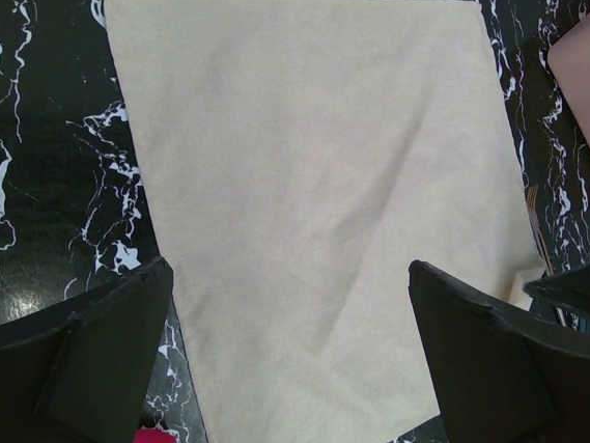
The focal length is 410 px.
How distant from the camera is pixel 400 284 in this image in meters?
0.46

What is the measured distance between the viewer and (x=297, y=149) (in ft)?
1.34

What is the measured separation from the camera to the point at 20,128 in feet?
1.02

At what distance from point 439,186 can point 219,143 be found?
0.27m

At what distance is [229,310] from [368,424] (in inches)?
7.80

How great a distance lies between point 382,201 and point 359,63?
15.8cm

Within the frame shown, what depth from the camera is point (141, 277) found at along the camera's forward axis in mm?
119

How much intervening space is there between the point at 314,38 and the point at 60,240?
0.31 meters

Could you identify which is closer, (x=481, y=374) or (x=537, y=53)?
(x=481, y=374)

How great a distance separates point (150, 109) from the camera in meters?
0.35

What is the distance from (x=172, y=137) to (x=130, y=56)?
0.255 ft

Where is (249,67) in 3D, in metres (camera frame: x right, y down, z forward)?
(-0.045, -0.151, 0.394)

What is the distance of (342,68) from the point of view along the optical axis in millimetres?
442

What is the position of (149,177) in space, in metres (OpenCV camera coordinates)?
(-0.125, -0.038, 0.348)

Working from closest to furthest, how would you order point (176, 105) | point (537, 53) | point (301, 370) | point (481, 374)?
point (481, 374) < point (176, 105) < point (301, 370) < point (537, 53)

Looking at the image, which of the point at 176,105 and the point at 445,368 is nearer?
the point at 445,368

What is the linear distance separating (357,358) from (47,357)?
386 millimetres

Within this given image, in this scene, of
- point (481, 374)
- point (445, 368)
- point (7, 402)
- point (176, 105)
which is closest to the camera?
point (7, 402)

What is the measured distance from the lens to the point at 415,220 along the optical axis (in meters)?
0.47

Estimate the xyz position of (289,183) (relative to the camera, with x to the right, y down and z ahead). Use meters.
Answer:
(-0.005, -0.038, 0.404)

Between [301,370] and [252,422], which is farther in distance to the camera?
[301,370]

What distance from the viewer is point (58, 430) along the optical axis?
0.08 m

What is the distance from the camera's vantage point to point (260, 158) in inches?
15.46
